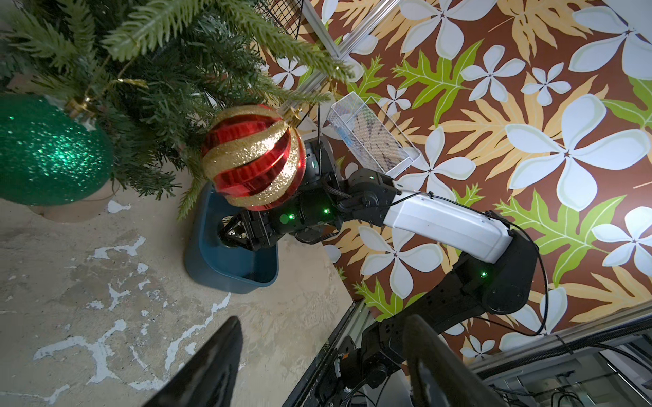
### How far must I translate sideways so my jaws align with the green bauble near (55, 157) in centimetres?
Left by 13.9 centimeters

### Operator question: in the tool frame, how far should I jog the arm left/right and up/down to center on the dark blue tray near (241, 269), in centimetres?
Left by 16.9 centimeters; down by 23.5 centimeters

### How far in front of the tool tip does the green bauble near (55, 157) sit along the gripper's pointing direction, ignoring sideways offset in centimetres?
5.2 centimeters

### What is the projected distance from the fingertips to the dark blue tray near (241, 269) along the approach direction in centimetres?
29.2 centimeters

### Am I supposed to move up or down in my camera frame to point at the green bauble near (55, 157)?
Up

